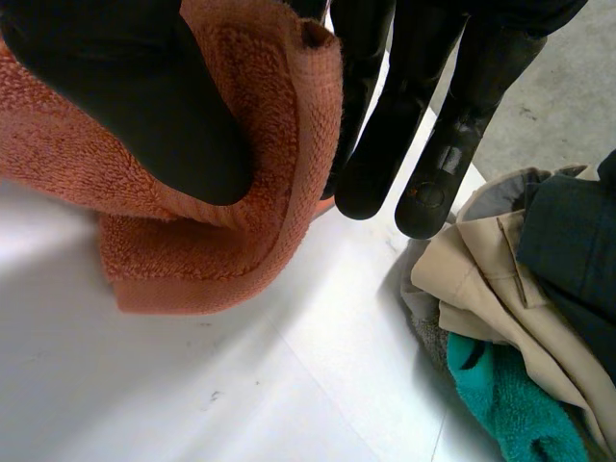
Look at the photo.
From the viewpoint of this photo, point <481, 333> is 23.7 centimeters away.
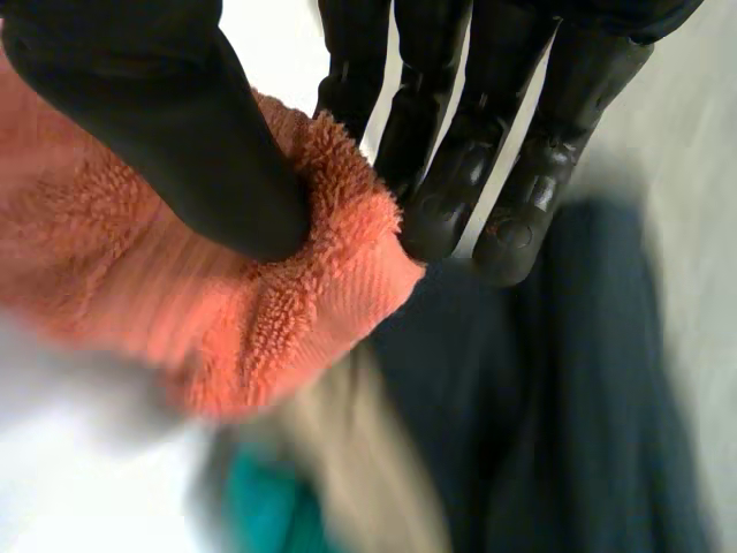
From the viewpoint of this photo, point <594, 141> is 52.6 centimeters away.
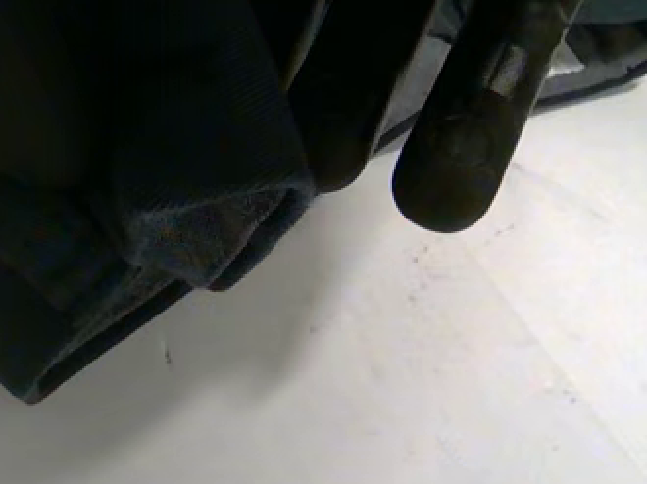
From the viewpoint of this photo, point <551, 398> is 20.8 centimeters away.
